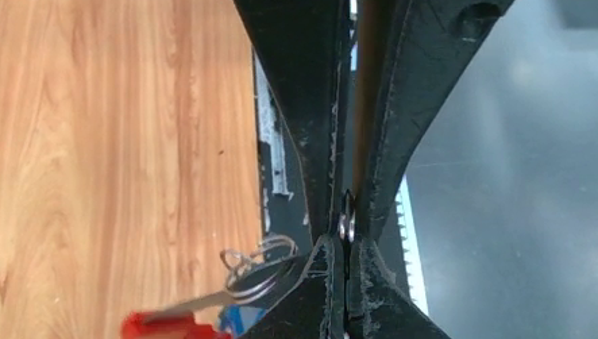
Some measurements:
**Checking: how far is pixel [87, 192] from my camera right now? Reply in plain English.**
The estimated depth of pixel [87, 192] from the camera is 50.7 centimeters.

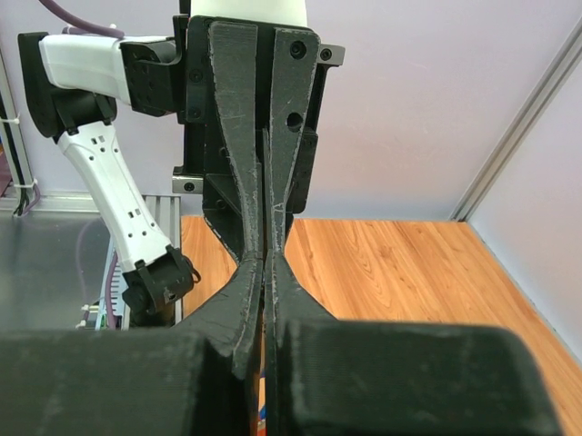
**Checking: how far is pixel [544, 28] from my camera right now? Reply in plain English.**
The estimated depth of pixel [544, 28] from the camera is 75.9 centimeters.

